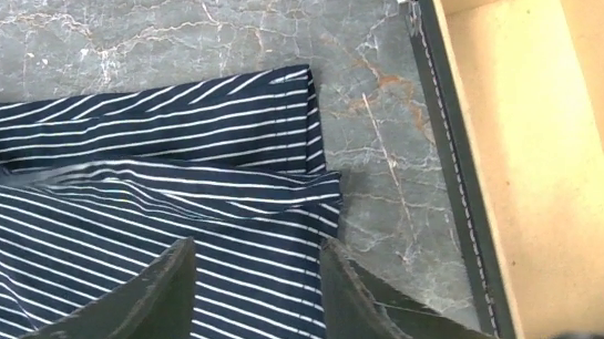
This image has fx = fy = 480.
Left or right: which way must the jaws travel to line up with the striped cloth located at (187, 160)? Left.
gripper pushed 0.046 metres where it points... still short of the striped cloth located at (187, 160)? Yes.
